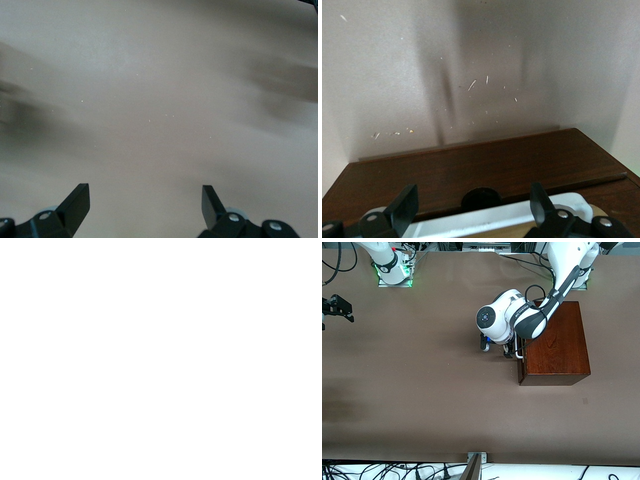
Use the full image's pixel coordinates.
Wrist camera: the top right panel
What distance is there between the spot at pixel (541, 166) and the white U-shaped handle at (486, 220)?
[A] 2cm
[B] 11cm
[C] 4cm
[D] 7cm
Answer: [B] 11cm
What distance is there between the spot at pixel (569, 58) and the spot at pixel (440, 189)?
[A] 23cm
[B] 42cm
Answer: [A] 23cm
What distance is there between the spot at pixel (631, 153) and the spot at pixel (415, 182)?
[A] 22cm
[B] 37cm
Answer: [B] 37cm
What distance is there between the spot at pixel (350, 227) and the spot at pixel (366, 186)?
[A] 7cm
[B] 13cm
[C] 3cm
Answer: [B] 13cm
